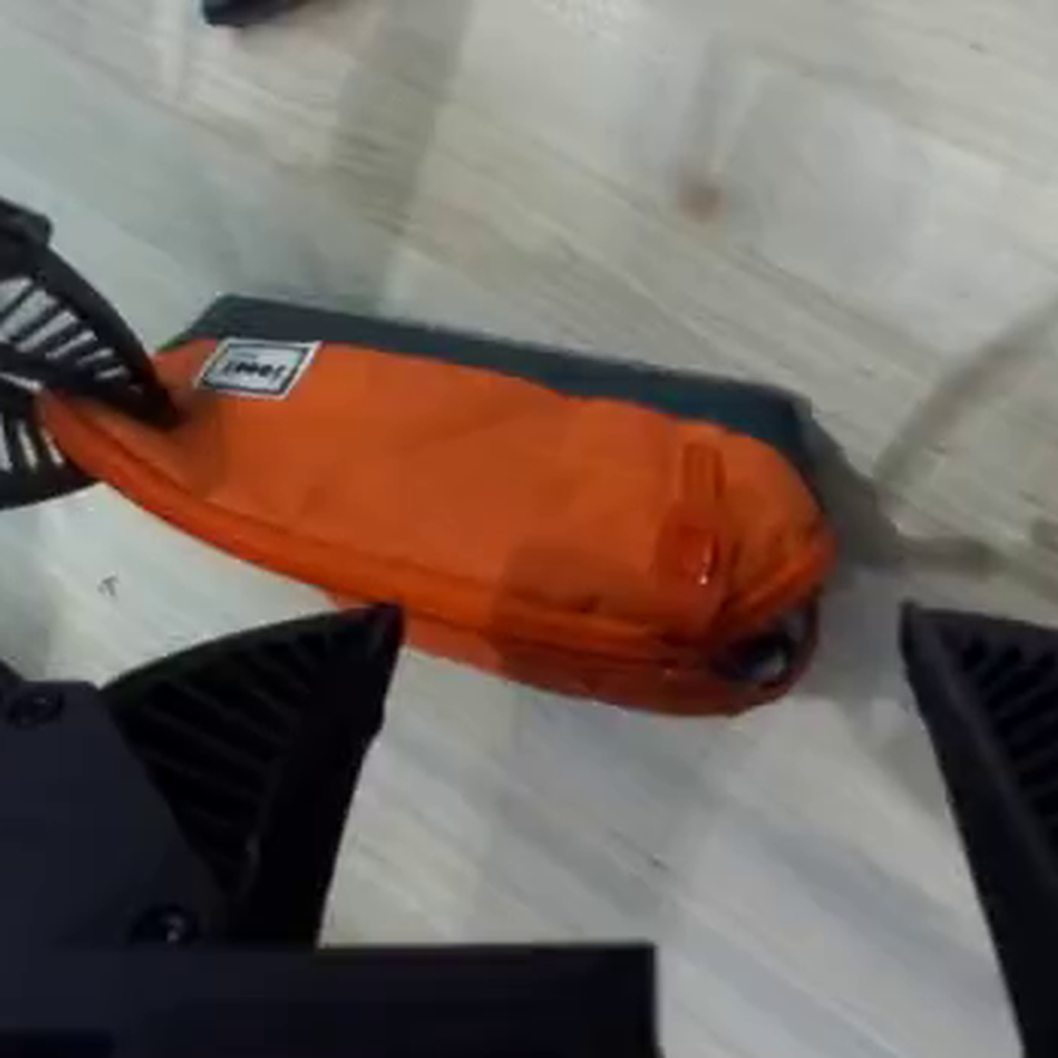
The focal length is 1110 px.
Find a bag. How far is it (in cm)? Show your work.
Pixel: (551, 497)
Edge pixels: (53, 436), (829, 569)
Apparent size = sqrt((829 - 53)^2 + (569 - 436)^2) = 787 px
True size ≈ 20.3 cm
Distance from the camera = focal length * true size / apparent size = 1110 * 20.3 / 787 = 28.6 cm
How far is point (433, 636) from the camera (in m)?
0.27
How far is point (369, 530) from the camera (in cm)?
26.3
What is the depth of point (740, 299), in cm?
31.2
